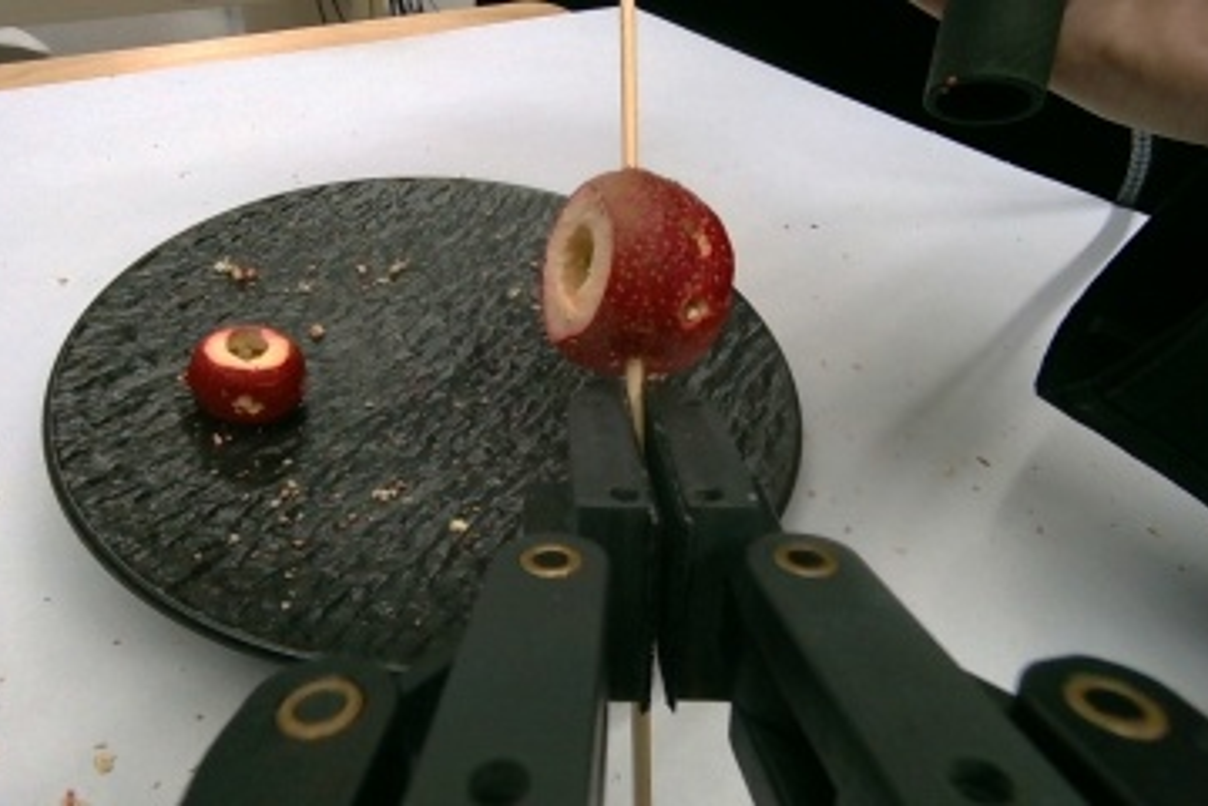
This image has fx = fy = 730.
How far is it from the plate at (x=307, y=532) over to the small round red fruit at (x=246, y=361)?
A straight line from the plate at (x=307, y=532) to the small round red fruit at (x=246, y=361) would be 5.1 centimeters long.
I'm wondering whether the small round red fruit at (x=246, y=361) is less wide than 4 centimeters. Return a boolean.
true
